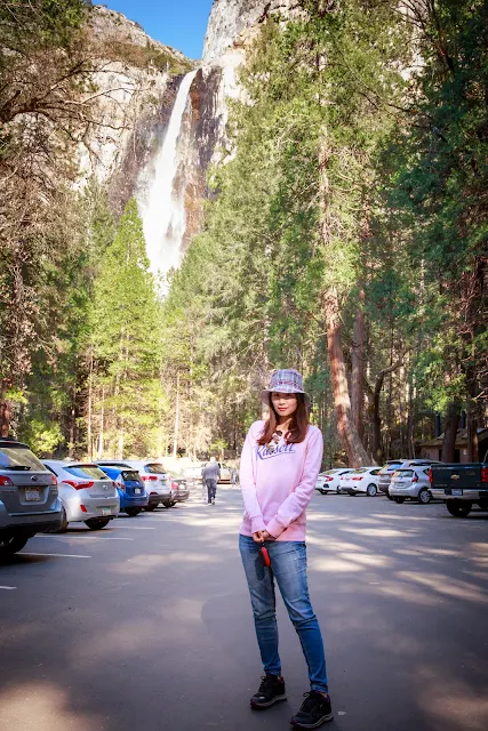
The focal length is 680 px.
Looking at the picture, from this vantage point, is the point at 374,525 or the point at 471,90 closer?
the point at 374,525

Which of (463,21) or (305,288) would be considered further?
(305,288)

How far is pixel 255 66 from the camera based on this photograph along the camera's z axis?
140ft

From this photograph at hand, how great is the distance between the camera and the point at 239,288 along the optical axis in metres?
48.1

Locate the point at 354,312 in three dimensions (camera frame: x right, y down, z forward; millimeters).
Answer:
(6531, -3131, 40344)

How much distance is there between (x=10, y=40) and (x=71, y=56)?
1062 mm

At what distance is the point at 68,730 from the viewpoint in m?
3.77

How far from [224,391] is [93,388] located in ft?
42.4

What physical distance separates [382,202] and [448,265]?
43.6ft

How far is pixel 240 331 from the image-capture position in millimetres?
49281

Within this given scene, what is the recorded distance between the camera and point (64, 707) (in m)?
4.13

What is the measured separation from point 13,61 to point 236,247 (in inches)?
1381

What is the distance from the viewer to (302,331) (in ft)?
128

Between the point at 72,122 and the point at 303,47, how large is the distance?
71.0 ft

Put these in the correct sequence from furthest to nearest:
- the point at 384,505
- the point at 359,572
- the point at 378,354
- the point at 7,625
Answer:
the point at 378,354 > the point at 384,505 > the point at 359,572 > the point at 7,625

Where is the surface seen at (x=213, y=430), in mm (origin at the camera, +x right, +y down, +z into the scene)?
(-3106, 6500, 68938)

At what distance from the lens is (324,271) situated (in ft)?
103

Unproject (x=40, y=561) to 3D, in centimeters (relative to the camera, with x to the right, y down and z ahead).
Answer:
(-311, 299, 1045)

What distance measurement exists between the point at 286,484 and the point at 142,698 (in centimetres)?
161

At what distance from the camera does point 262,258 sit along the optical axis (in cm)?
4484

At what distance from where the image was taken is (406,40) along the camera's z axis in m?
31.7

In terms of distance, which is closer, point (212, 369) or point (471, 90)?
point (471, 90)

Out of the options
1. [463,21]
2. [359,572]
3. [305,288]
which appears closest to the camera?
[359,572]
